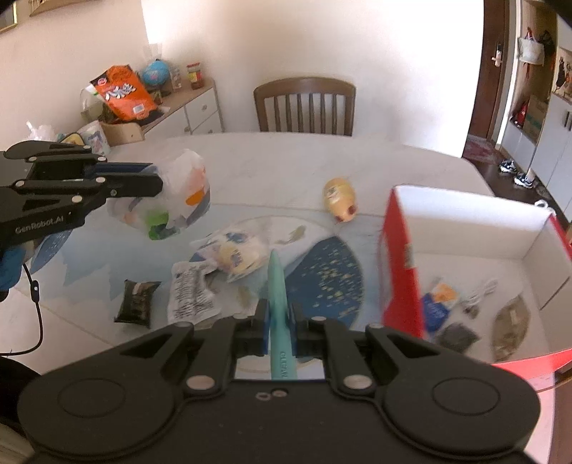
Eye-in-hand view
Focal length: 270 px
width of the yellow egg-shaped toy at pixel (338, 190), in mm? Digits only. 48
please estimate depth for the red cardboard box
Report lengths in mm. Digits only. 315
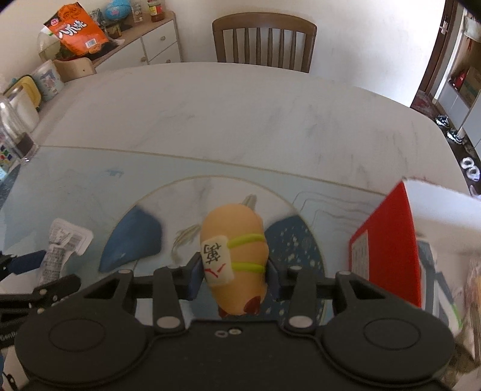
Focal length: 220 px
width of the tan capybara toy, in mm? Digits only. 36
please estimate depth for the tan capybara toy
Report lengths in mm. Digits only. 116
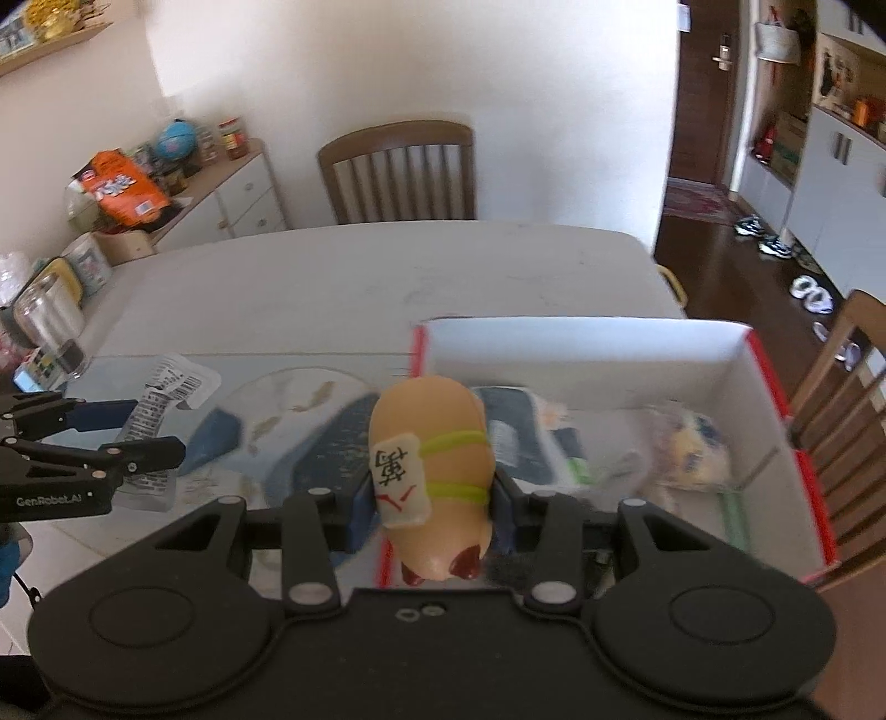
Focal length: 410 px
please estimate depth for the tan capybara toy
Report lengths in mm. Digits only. 116
